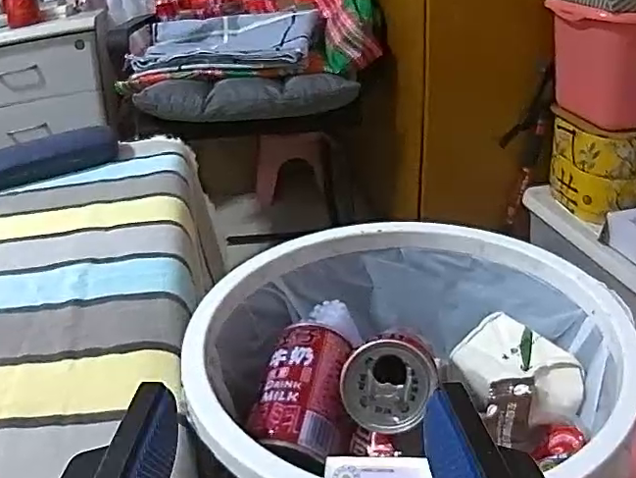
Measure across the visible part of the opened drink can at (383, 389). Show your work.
Actual size ≈ 5.0 cm
Endpoints: (364, 430), (409, 338)
Size in the image = √((409 − 364)² + (430 − 338)²) = 102 px
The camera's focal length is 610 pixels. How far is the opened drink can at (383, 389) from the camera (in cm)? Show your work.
Distance = focal length × actual size ÷ size in the image = 610 × 5.0 ÷ 102 = 29.9 cm
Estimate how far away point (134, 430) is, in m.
0.10
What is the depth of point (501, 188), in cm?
112.1
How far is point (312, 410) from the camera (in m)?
0.30
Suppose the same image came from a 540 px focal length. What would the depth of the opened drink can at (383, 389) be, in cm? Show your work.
Distance = focal length × actual size ÷ size in the image = 540 × 5.0 ÷ 102 = 26.5 cm
